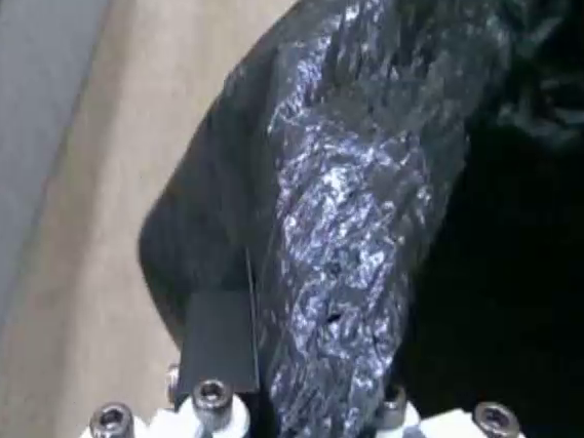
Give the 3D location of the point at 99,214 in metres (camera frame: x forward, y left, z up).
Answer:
(0.602, 0.239, 0.005)

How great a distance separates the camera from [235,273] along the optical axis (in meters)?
0.131

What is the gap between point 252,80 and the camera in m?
0.130

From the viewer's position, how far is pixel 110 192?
0.615m

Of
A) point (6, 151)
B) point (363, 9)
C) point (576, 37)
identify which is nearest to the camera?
point (363, 9)

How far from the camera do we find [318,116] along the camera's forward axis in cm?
11.7

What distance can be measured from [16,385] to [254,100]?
1.677 feet

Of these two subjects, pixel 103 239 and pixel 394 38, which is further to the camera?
pixel 103 239

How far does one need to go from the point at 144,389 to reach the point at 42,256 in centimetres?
20.1

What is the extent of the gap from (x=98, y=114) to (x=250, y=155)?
0.616 meters

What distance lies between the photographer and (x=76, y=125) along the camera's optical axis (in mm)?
671

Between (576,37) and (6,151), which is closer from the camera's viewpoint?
(576,37)

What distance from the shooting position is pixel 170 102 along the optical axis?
0.667m

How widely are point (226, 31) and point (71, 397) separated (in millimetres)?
422

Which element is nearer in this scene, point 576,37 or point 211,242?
point 211,242

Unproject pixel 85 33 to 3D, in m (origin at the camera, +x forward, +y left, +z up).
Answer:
(0.698, 0.292, 0.198)

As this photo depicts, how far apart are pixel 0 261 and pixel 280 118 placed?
0.540m

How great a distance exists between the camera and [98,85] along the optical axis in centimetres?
69.9

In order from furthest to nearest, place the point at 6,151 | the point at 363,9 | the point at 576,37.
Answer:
the point at 6,151, the point at 576,37, the point at 363,9

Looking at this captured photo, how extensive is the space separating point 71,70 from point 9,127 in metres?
0.147

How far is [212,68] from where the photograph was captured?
26.92 inches

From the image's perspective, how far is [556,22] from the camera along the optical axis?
0.528 feet

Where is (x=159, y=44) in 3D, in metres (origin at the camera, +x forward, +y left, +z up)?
(0.719, 0.191, 0.187)
